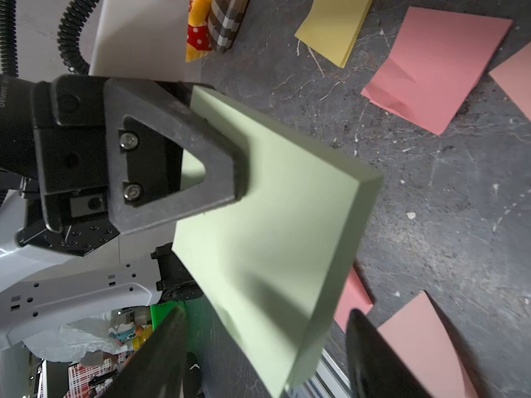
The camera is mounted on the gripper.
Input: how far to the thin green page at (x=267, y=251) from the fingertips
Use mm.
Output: That's about 24 mm.
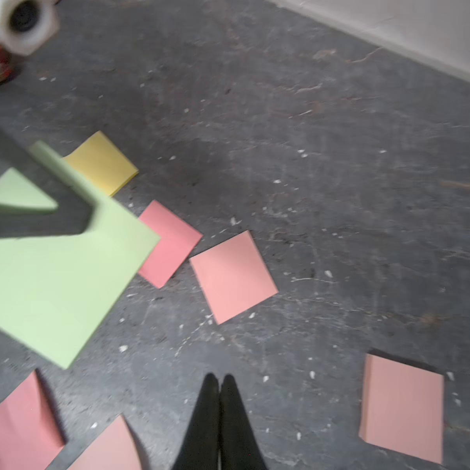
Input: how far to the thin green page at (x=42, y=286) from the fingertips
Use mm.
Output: That's about 98 mm.
